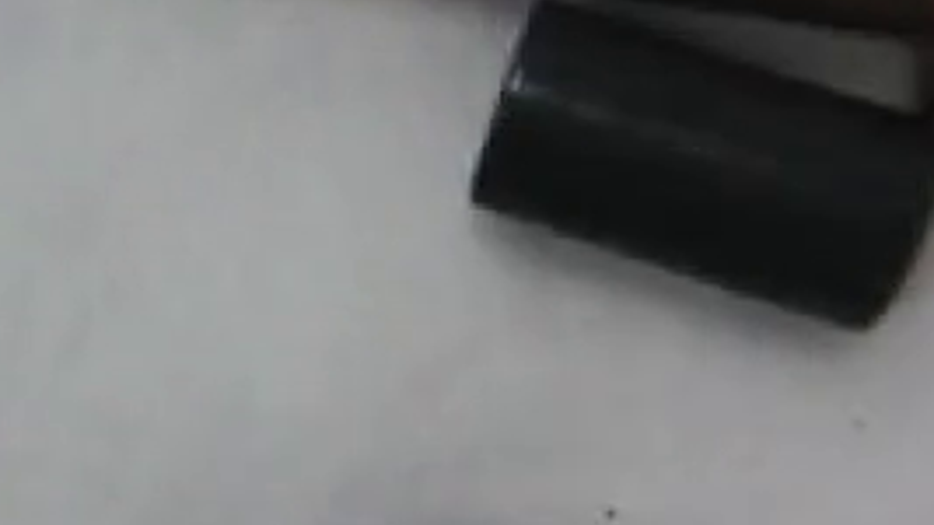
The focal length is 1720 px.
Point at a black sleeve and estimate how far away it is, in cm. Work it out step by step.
Pixel: (708, 162)
Opposite edges: (497, 95), (926, 235)
Size in the image = √((926 - 497)² + (235 - 95)²) = 451 px
True size ≈ 3.4 cm
Depth = focal length × true size / size in the image = 1720 × 3.4 / 451 = 13.0 cm
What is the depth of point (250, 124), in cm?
15.1
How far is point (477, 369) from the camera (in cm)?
15.1
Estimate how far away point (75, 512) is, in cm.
15.8
